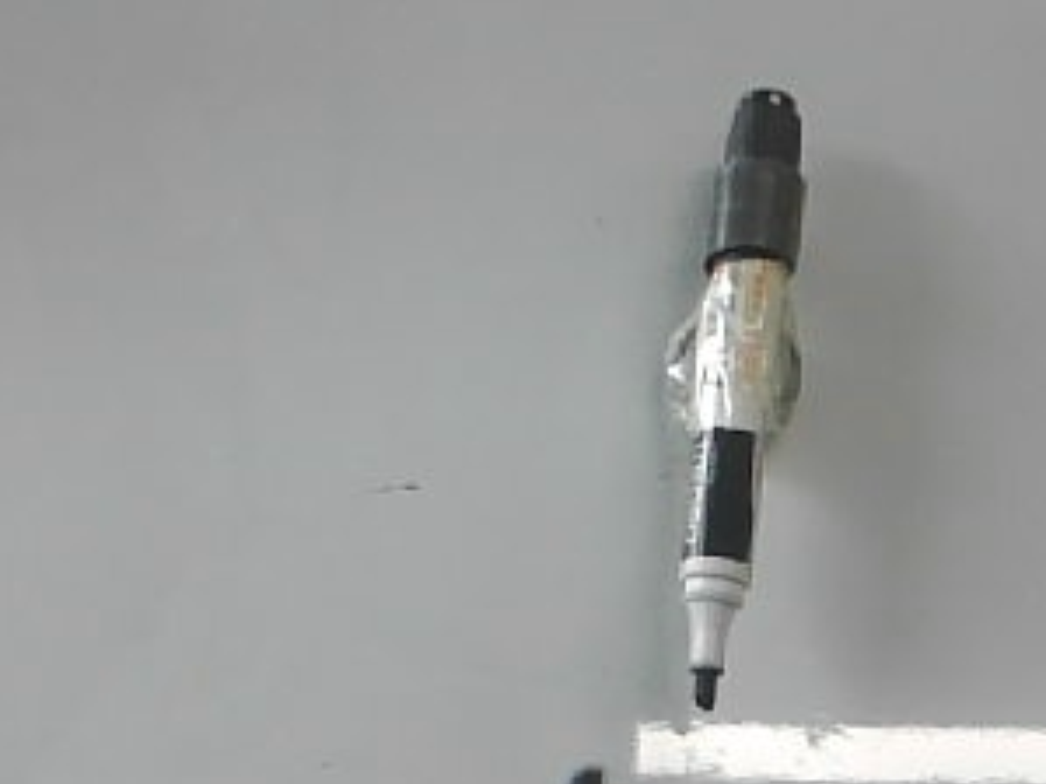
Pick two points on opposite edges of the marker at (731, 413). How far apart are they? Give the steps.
True span ≈ 12.6 cm
Opposite edges: (727, 660), (738, 100)
Apparent span = sqrt((738 - 727)^2 + (660 - 100)^2) = 560 px
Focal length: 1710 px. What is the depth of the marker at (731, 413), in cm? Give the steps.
Distance from the camera = focal length * true span / apparent span = 1710 * 12.6 / 560 = 38.5 cm
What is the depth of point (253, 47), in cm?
39.9
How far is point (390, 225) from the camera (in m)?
0.391
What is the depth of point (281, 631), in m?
0.372
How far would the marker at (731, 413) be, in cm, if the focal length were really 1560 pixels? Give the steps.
Distance from the camera = focal length * true span / apparent span = 1560 * 12.6 / 560 = 35.1 cm
